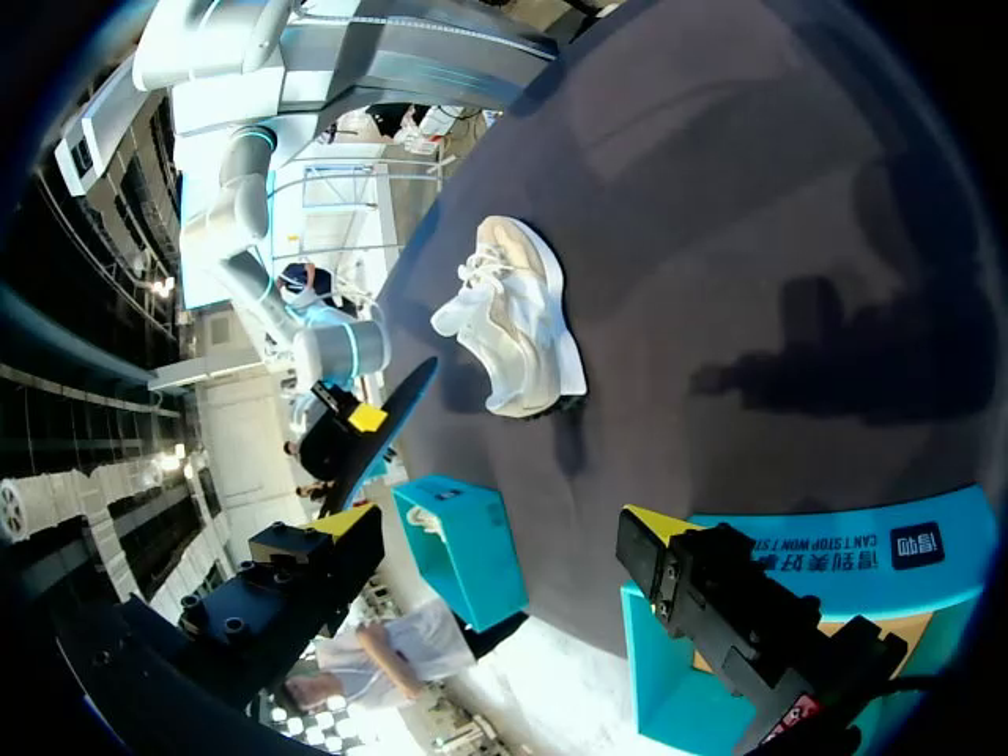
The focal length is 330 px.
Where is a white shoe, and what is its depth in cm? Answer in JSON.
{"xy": [506, 314], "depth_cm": 37.5}
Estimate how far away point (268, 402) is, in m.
5.852
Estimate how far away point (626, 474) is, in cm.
38.8
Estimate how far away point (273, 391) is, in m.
5.927
